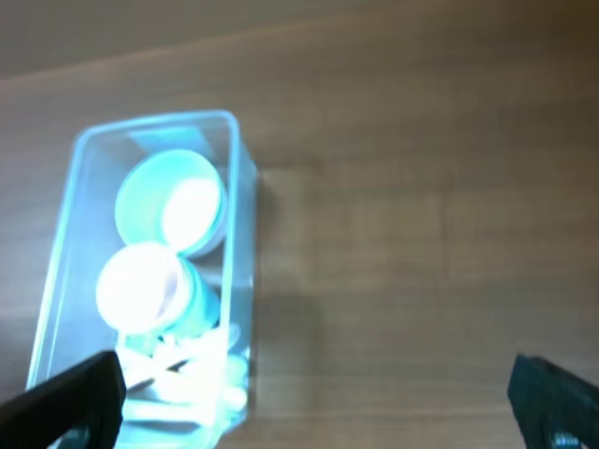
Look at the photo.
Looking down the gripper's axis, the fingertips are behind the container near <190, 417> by 0.218 m.
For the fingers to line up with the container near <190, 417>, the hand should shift 0.141 m left.
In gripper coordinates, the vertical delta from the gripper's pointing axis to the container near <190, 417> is 0.279 m down.
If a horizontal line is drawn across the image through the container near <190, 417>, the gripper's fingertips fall above it.
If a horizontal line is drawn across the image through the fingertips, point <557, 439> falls below it.
